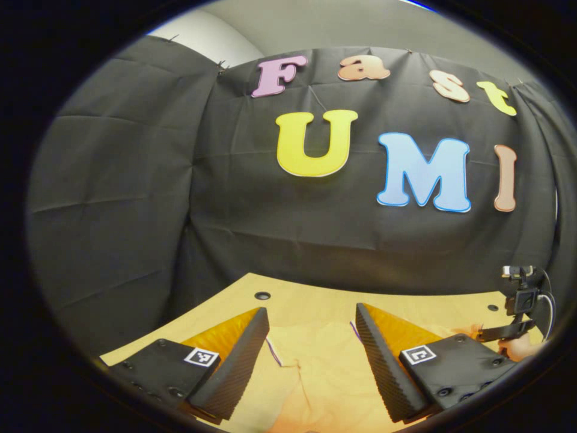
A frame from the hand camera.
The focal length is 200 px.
Question: depth of the point at <456, 299>
In inches, please.
Answer: 19.3

Question: depth check: the point at <330, 100> beyond the point at <440, 325>?
Answer: Yes

Question: How far back from the lens is the point at <402, 192> (inches)?
Answer: 26.1

Question: What's the z-distance of the point at <396, 272> from the camera (inches)?
Answer: 26.3

Question: How much distance separates the camera from the point at <347, 158> (inches)?
Answer: 29.5

Question: What's the depth to the point at <434, 259> (inches)?
Answer: 23.7

Question: Length of the straight line joining the point at <440, 325> and the point at <456, 299> (inches)?
Answer: 9.2

